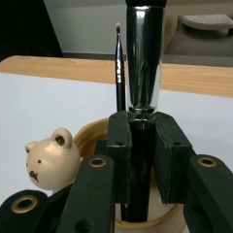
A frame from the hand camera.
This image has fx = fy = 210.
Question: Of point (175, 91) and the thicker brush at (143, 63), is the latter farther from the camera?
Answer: Nope.

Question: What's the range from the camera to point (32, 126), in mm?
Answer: Maybe 277 mm.

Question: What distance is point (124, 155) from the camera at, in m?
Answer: Maybe 0.074 m.

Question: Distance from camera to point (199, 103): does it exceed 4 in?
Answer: Yep.

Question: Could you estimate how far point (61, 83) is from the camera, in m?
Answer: It's 0.338 m away.

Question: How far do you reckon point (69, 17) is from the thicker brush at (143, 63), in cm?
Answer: Somewhere around 153.2 cm.

